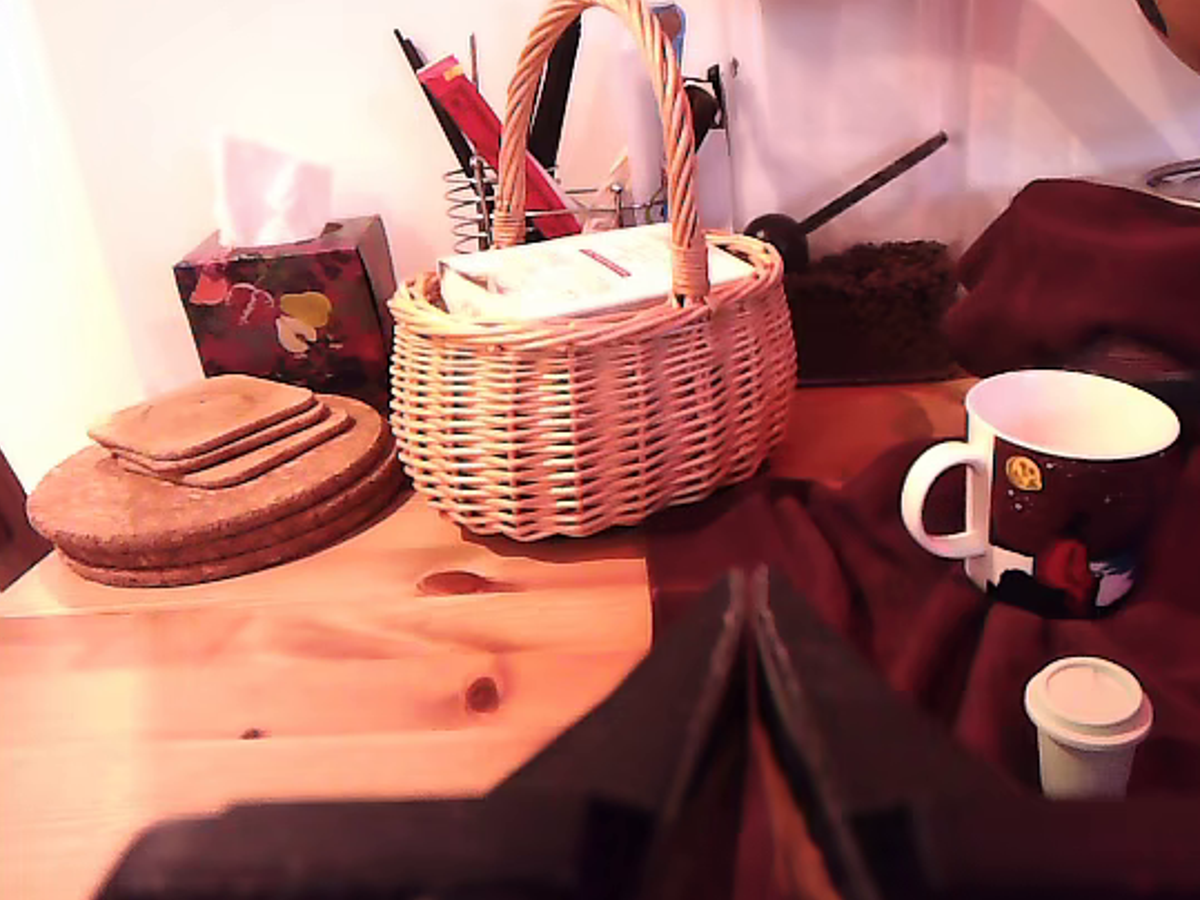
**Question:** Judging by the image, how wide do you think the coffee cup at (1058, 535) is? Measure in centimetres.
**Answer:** 8.7

